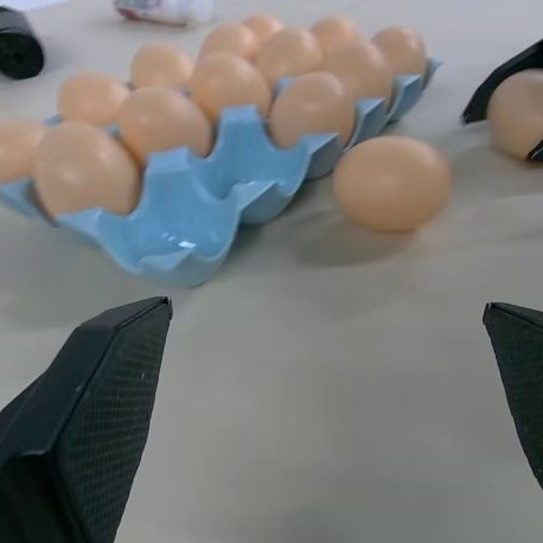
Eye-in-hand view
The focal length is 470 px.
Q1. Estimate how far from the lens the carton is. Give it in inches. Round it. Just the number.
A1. 8

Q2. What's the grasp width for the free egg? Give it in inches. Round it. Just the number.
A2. 2

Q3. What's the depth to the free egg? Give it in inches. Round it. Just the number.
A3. 7

